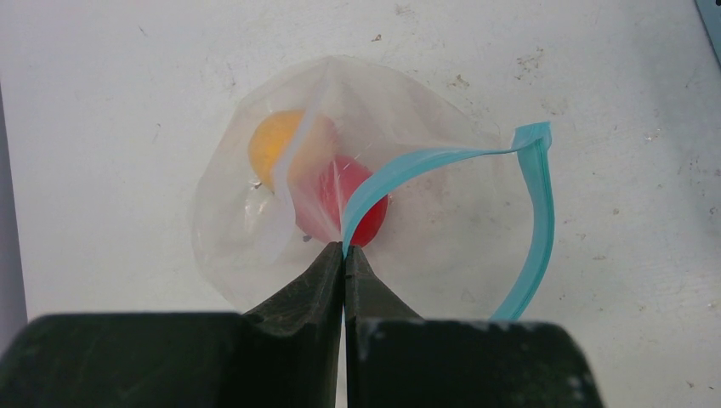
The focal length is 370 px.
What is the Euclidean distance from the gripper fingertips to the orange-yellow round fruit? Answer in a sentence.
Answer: Measured at the fingertips, my distance to the orange-yellow round fruit is 0.20 m.
